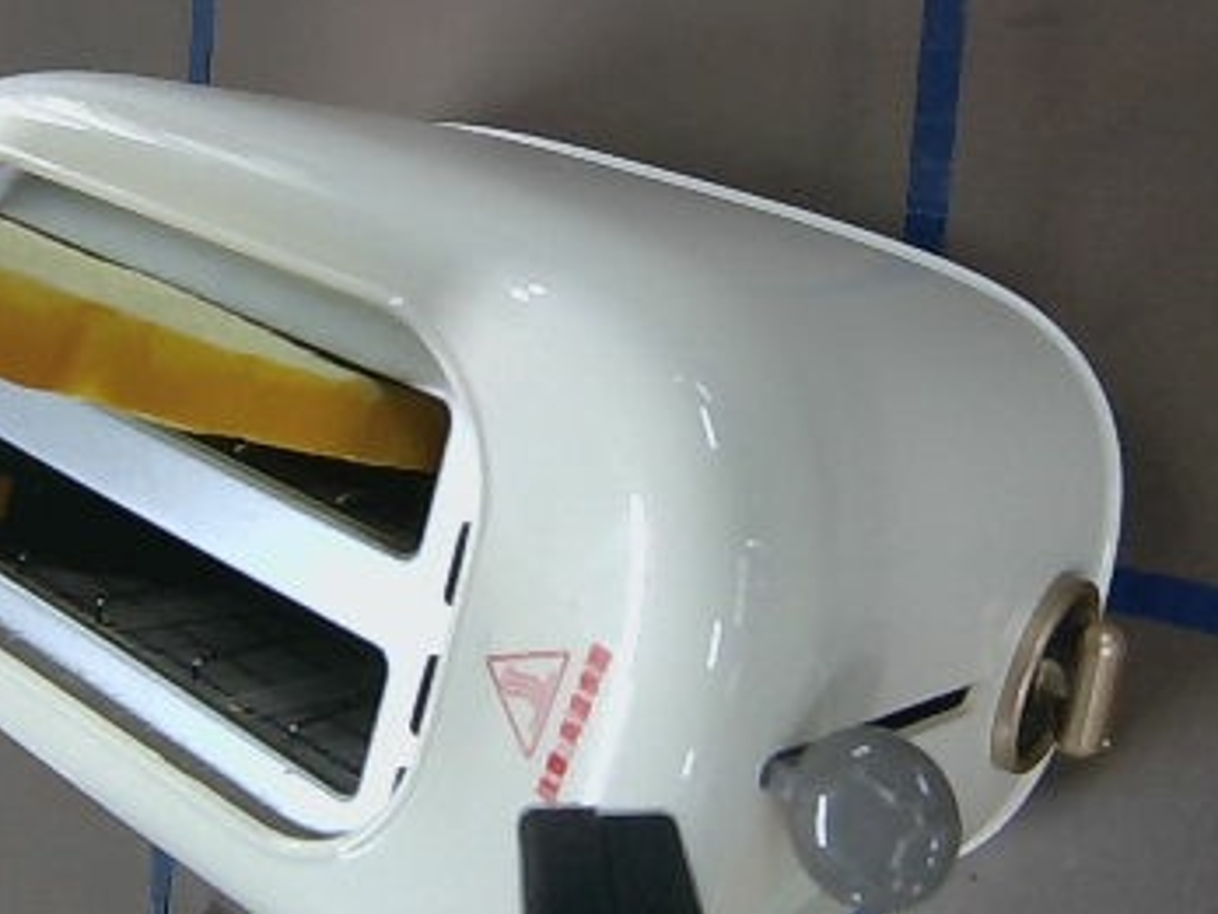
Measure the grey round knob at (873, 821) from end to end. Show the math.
Real size ≈ 2.3 cm
Edges: (834, 737), (912, 901)
Apparent size = √((912 − 834)² + (901 − 737)²) = 182 px
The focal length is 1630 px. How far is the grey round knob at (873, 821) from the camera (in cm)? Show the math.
Distance from the camera = focal length × real size ÷ apparent size = 1630 × 2.3 ÷ 182 = 20.6 cm
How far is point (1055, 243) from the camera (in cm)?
35.1
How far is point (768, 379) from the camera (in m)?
0.230
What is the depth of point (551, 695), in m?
0.233
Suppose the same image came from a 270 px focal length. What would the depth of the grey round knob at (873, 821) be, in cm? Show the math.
Distance from the camera = focal length × real size ÷ apparent size = 270 × 2.3 ÷ 182 = 3.4 cm
